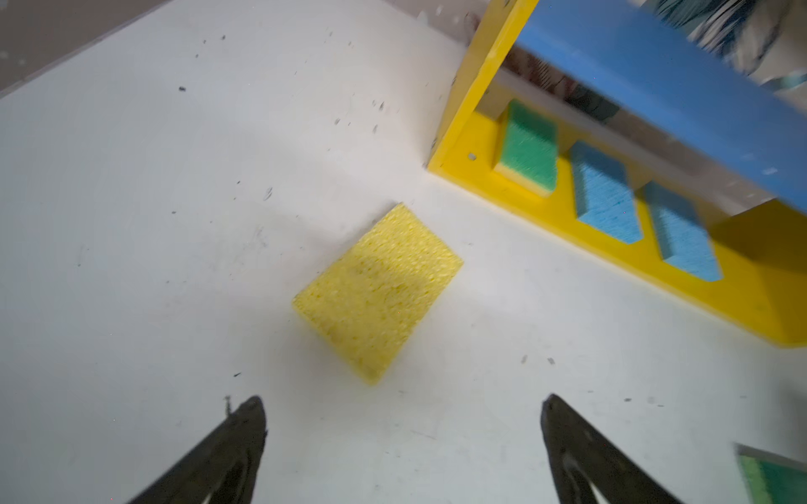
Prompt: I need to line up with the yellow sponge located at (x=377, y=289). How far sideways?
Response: 16 millimetres left

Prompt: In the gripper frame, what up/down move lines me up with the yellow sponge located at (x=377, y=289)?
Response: 33 millimetres down

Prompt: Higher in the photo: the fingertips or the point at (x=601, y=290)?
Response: The point at (x=601, y=290)

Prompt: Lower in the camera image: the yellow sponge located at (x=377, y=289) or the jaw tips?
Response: The jaw tips

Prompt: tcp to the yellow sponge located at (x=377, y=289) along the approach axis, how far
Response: Roughly 113 millimetres

